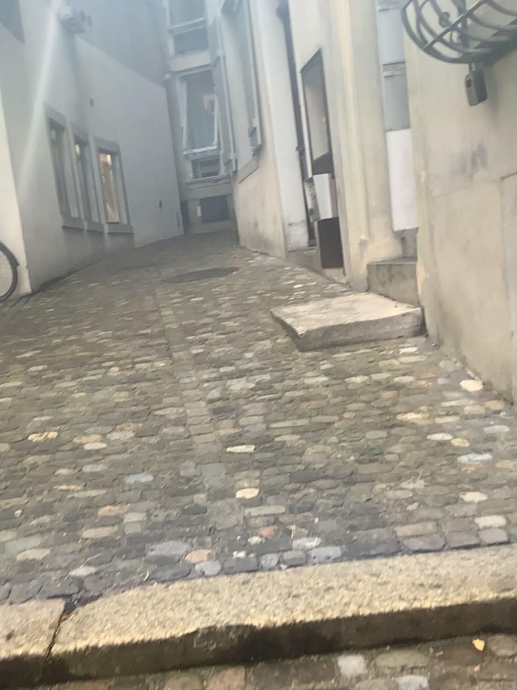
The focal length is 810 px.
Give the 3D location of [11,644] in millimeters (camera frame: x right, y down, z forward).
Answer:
(-625, 756, 1992)

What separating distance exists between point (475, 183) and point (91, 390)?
6.51 feet

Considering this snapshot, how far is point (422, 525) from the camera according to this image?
2.42 m

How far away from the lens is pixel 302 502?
2.64 meters

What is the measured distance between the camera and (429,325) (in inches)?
165

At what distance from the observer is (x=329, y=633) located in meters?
1.99

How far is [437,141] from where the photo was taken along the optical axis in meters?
3.73

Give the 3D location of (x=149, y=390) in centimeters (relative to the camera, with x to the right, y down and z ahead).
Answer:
(-52, 22, 386)

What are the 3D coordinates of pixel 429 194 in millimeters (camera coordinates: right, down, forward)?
(808, -708, 3945)

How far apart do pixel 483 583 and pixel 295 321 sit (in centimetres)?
259

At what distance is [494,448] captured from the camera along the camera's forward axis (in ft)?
9.45

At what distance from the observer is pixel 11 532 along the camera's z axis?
2.61m

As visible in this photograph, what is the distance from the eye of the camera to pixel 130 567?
233cm

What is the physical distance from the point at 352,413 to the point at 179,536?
110 cm

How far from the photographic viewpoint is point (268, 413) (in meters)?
3.43

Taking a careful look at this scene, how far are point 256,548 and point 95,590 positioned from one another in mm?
485
